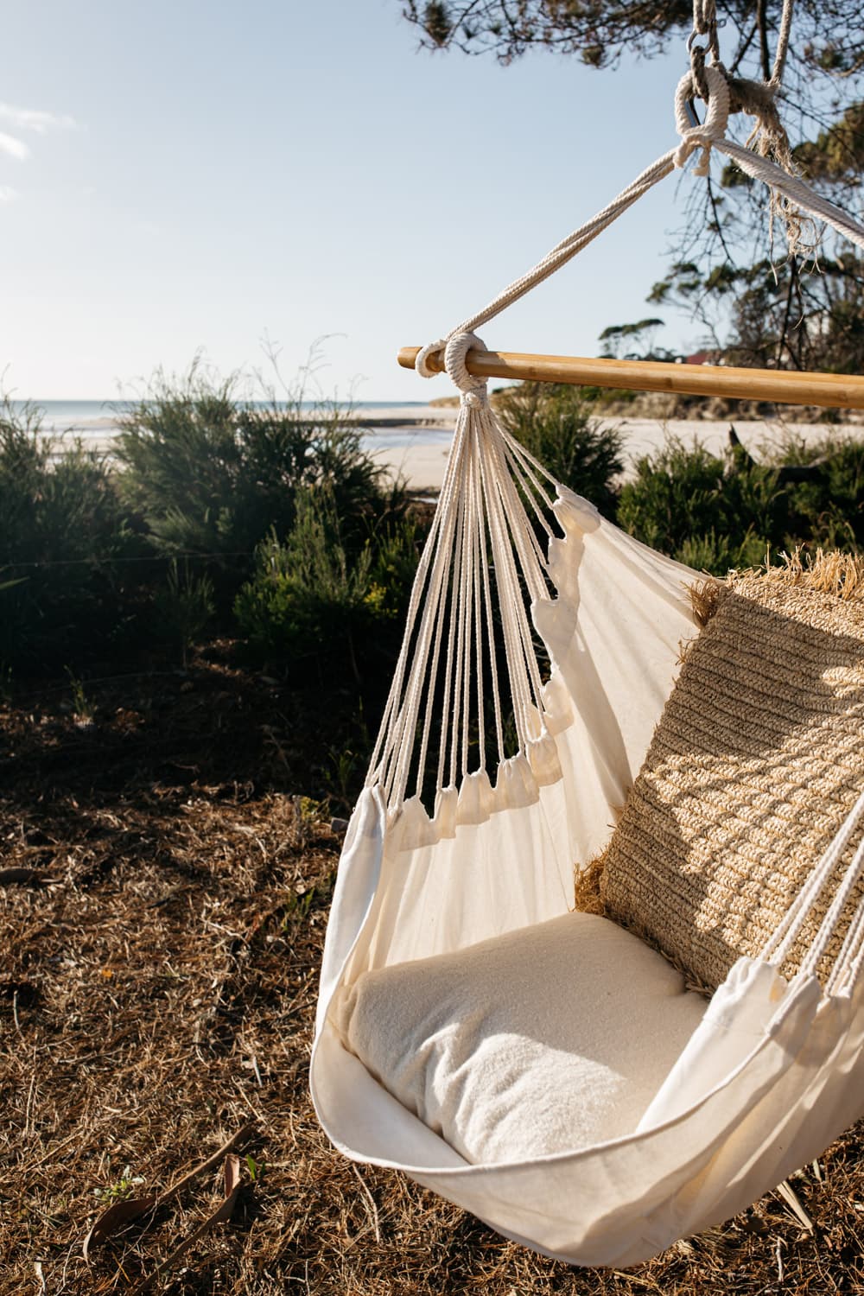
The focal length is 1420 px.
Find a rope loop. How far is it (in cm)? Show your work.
Position in the image: (708, 124)
Opposite edges: (693, 174), (713, 66)
Span in the image = √((713 - 693)² + (174 - 66)²) = 110 px
Actual span ≈ 12.9 cm
Depth = focal length · actual span / span in the image = 1420 · 12.9 / 110 = 166.5 cm
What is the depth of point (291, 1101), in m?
2.104
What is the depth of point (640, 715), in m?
2.011
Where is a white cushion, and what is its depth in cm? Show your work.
Position in the image: (524, 1036)
Opposite edges: (349, 1049), (698, 1023)
Span in the image = √((698 - 349)² + (1049 - 1023)²) = 350 px
Actual span ≈ 42.1 cm
Depth = focal length · actual span / span in the image = 1420 · 42.1 / 350 = 170.8 cm
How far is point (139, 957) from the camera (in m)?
2.458
